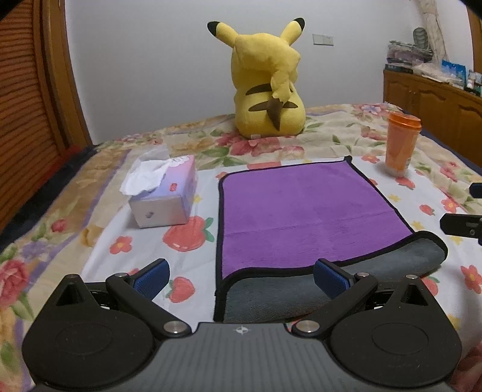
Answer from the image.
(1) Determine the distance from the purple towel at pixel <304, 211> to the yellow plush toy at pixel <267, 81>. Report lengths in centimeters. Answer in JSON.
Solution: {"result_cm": 47.1}
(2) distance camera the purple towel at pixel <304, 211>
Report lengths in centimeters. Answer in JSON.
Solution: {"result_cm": 34.6}
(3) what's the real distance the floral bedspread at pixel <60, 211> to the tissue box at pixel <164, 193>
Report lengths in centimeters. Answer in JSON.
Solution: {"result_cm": 34.5}
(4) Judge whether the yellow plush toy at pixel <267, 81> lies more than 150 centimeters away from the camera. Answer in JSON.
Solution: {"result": false}
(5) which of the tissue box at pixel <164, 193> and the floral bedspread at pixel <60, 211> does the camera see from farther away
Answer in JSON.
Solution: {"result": "floral bedspread"}
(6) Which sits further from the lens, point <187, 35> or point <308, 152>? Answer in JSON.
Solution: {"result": "point <187, 35>"}
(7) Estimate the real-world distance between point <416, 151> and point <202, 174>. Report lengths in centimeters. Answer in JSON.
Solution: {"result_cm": 65.5}
